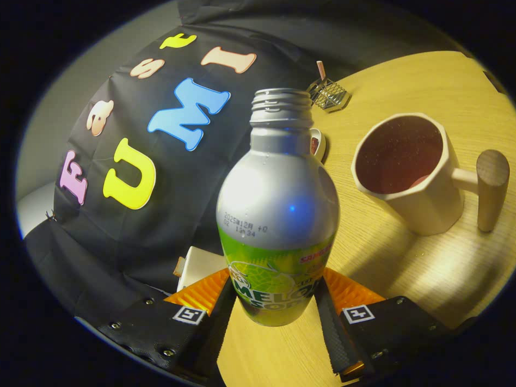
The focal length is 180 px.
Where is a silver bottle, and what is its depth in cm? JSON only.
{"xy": [276, 213], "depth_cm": 7.2}
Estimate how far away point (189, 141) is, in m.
0.662
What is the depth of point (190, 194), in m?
0.681
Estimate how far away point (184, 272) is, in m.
0.381
